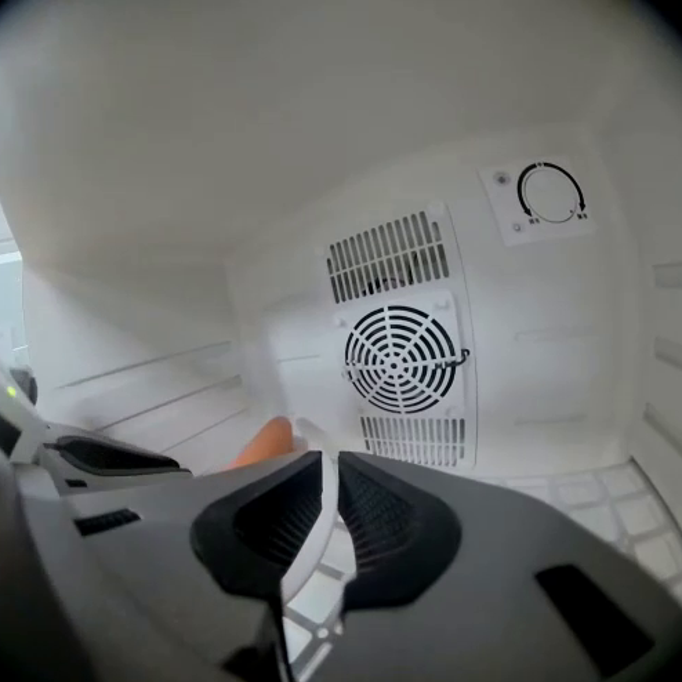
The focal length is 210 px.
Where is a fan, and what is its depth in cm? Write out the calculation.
Location: (402, 358)
Edge pixels: (360, 319), (441, 400)
Apparent size = √((441 - 360)² + (400 - 319)²) = 115 px
Physical size ≈ 8.1 cm
Distance from the camera = focal length · physical size / apparent size = 210 · 8.1 / 115 = 14.8 cm
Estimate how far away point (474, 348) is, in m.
0.119
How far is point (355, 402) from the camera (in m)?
0.177
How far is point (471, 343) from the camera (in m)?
0.119
